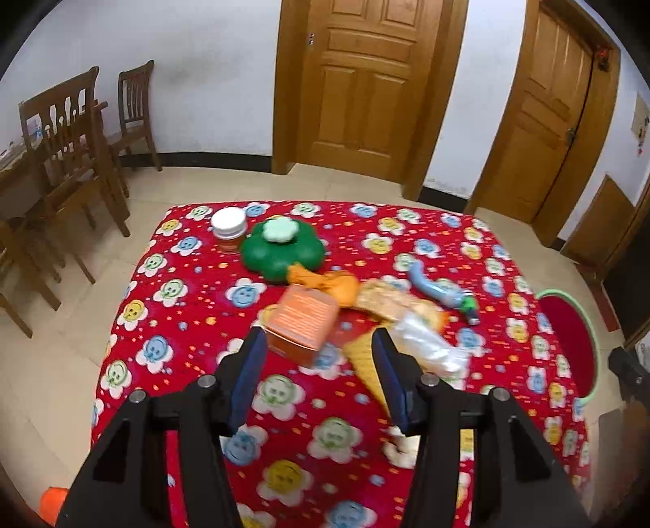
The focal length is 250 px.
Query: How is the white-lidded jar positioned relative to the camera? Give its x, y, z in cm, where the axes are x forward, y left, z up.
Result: [26.1, 10.4, 4.9]
